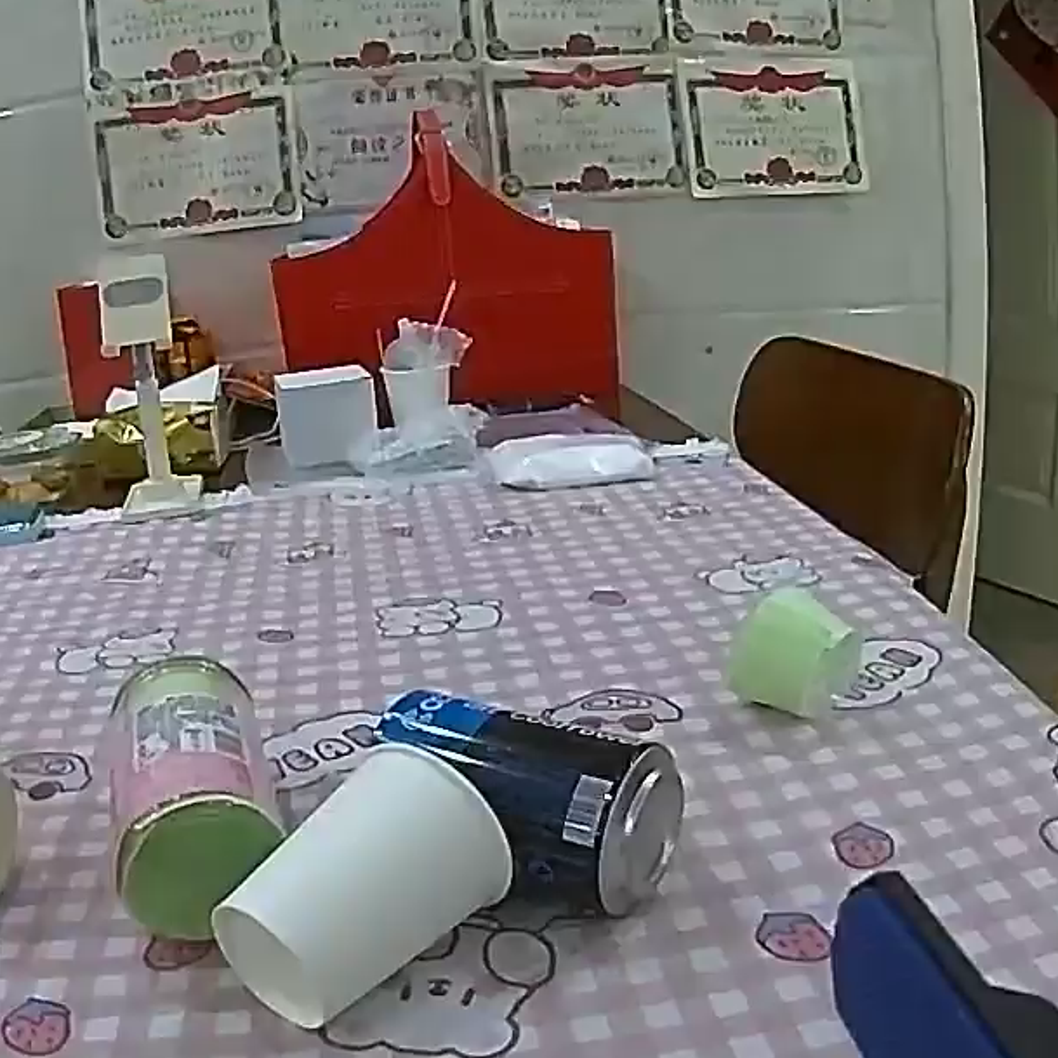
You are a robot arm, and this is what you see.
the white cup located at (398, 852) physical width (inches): 2.3
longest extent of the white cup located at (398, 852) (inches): 4.1
